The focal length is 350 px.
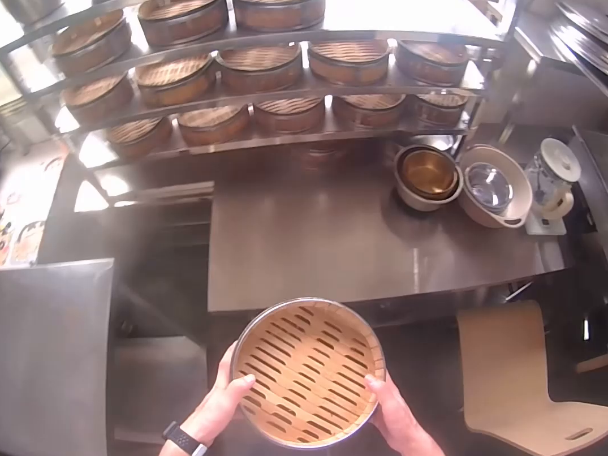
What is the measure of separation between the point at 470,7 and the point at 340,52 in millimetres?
451

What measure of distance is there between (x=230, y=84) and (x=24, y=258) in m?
0.866

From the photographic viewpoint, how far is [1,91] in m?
0.870

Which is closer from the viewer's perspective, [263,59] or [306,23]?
[306,23]

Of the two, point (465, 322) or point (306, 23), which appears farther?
point (465, 322)

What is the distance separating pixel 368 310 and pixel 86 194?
107.1cm

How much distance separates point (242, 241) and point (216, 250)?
0.379 feet

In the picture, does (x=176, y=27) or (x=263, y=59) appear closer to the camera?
(x=176, y=27)

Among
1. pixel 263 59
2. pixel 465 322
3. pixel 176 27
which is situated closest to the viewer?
pixel 176 27

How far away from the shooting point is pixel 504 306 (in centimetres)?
111.0

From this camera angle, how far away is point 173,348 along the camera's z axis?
5.319 ft

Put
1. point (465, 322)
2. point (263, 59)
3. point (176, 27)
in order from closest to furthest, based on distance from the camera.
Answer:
1. point (176, 27)
2. point (263, 59)
3. point (465, 322)

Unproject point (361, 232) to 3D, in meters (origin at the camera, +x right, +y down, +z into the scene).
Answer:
(0.277, 0.019, 1.657)

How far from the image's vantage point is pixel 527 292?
1376 mm

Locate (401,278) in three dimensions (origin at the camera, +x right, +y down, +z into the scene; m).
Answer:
(0.630, 0.319, 2.168)

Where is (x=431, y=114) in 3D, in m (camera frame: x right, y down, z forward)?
(0.376, -0.327, 0.924)

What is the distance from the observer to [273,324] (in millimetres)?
492

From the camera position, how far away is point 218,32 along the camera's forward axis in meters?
0.653

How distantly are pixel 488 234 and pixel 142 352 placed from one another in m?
1.596

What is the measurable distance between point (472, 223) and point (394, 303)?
15.50 inches

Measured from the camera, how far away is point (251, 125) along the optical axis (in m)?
0.930

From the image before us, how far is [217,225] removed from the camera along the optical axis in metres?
1.351

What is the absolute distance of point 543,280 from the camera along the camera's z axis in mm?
1292
